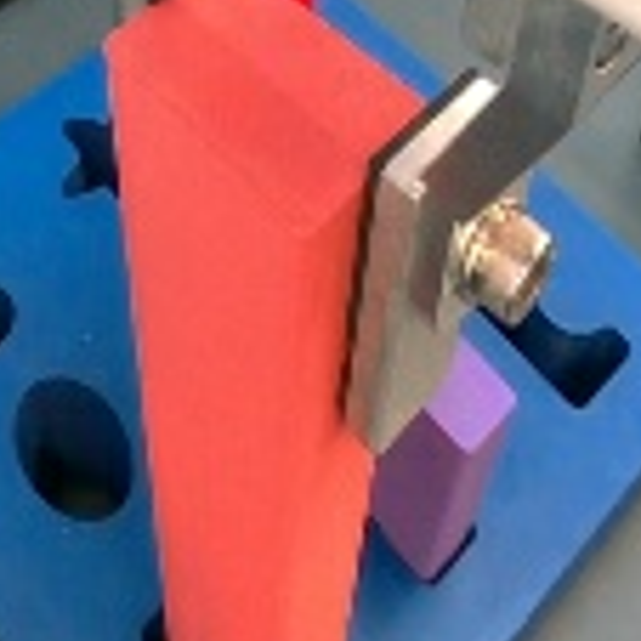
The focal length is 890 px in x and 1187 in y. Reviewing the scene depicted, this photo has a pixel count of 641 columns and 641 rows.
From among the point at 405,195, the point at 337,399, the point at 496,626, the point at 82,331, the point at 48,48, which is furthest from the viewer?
the point at 48,48

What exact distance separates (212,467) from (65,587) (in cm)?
10.2

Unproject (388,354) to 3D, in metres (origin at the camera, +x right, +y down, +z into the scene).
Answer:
(0.010, 0.004, 0.132)

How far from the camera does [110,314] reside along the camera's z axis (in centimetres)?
29.3

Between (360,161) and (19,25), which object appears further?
(19,25)

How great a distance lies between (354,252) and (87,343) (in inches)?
6.99

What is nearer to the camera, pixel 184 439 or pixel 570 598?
pixel 184 439

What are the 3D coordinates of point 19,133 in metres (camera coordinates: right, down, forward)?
(-0.112, -0.052, 0.330)

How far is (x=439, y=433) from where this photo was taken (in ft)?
0.737

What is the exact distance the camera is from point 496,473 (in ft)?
0.912

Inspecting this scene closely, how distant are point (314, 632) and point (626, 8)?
135 millimetres

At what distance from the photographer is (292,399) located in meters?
0.137

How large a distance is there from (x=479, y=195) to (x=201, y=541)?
89 mm

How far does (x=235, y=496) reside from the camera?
0.163 meters

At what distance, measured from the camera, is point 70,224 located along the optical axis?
0.311m

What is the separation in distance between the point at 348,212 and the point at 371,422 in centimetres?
2.8

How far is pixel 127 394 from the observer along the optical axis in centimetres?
27.9

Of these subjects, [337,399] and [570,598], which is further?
[570,598]

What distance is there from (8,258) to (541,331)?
0.185m

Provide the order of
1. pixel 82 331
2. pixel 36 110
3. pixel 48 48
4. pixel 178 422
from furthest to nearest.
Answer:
pixel 48 48
pixel 36 110
pixel 82 331
pixel 178 422

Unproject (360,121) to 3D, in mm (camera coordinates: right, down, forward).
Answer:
(5, -20, 129)

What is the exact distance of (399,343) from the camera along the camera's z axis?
13.1cm

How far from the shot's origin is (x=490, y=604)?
257 mm
